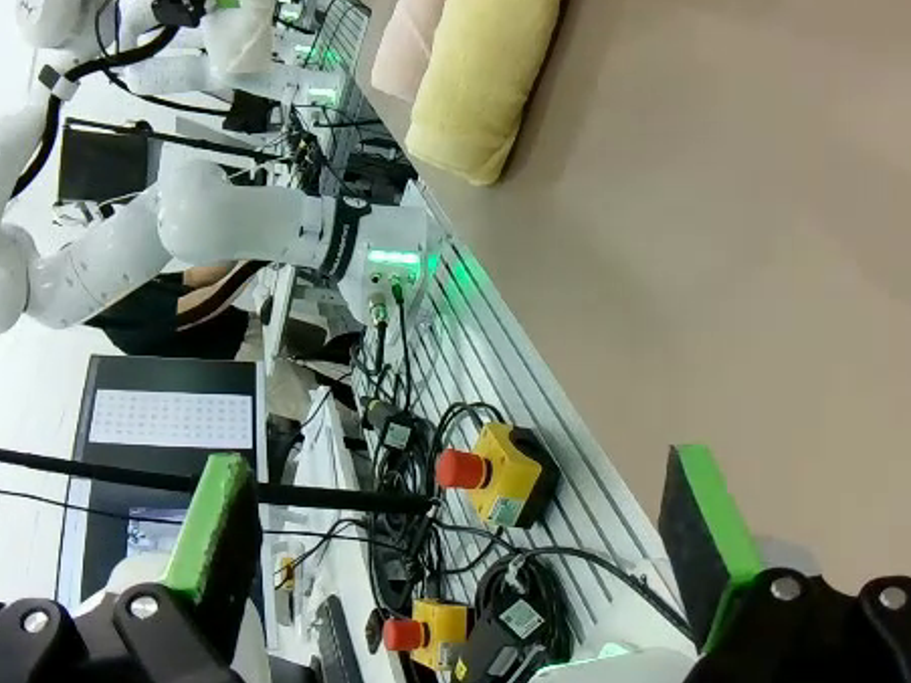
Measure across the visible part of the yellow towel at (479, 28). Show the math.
True size ≈ 7.8 cm
Opposite edges: (443, 15), (544, 51)
Size in pixels = √((544 − 443)² + (51 − 15)²) = 107 px
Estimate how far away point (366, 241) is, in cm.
106.1
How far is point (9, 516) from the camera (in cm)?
266.5
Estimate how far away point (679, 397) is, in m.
0.331
